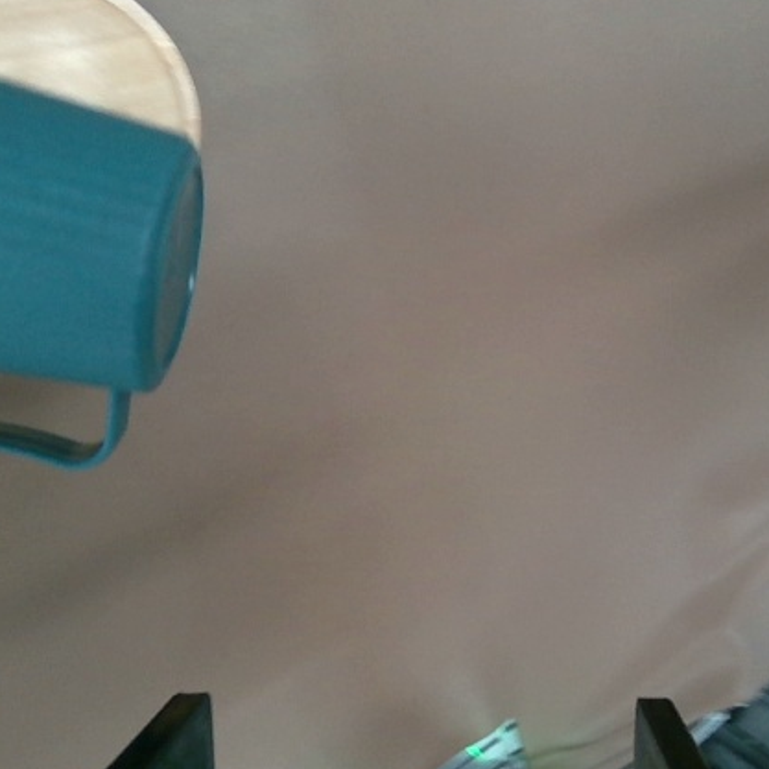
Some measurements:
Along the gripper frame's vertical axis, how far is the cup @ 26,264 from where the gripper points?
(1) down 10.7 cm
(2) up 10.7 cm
2
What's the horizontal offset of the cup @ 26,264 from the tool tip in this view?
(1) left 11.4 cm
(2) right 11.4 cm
1
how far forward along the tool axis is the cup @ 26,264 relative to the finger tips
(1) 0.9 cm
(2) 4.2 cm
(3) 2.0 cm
2
